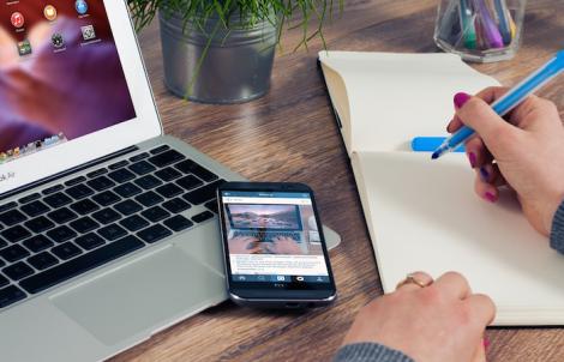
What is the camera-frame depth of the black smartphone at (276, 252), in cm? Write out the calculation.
Edges: (276, 182), (276, 306)
Physical size across the view ≈ 8.6 cm
Size in pixels = 306 - 182 = 124 px
Focal length ≈ 1240 px
Distance = focal length * physical size / size in pixels = 1240 * 8.6 / 124 = 86.0 cm
